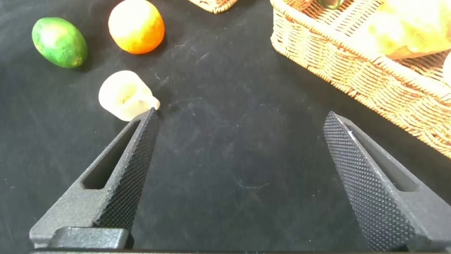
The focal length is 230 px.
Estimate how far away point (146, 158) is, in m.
0.113
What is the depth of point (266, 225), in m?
0.225
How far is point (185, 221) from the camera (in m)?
0.241
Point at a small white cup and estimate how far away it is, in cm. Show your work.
Position in the image: (126, 97)
Edges: (111, 113), (144, 83)
Apparent size = sqrt((144 - 111)**2 + (113 - 83)**2) = 45 px
True size ~ 5.3 cm
Distance = focal length * true size / apparent size = 230 * 5.3 / 45 = 27.1 cm
